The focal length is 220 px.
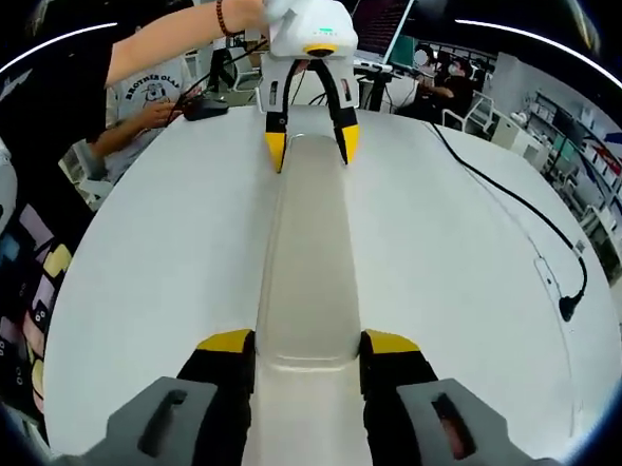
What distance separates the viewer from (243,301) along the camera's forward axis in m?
0.142

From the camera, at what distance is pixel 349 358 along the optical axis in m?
0.100

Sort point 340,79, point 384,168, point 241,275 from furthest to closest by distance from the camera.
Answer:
point 384,168 > point 340,79 > point 241,275

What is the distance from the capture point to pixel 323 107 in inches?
17.08

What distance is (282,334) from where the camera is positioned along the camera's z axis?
0.103 m

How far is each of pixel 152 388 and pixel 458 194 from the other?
0.350 metres

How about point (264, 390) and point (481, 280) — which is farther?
point (481, 280)

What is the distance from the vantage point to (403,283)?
0.527ft

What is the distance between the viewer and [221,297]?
141mm

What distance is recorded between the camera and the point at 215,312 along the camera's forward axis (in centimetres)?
13.4

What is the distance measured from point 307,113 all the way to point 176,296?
395mm

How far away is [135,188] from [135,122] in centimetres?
45.2

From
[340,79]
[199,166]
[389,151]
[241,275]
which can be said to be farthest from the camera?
[389,151]

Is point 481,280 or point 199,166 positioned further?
point 199,166

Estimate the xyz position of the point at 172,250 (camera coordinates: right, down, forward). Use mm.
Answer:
(-117, 15, 162)

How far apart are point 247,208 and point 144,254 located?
10.8 cm

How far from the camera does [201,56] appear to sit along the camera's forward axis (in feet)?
5.827

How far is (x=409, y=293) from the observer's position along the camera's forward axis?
0.155 m

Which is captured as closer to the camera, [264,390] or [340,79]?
[264,390]

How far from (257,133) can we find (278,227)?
0.236 m

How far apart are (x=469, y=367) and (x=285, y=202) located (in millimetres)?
191

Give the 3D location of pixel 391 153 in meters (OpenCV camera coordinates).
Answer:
(0.122, -0.121, 0.308)

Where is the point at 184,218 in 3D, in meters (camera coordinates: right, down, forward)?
(-0.120, -0.014, 0.187)
